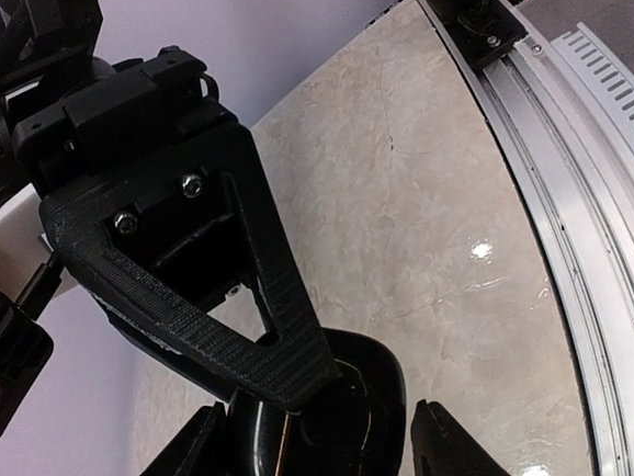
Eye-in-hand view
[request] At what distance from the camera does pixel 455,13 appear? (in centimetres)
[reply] about 34.2 centimeters
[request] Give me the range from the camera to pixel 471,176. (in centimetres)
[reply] about 29.7 centimeters
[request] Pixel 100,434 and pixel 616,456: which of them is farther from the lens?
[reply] pixel 100,434
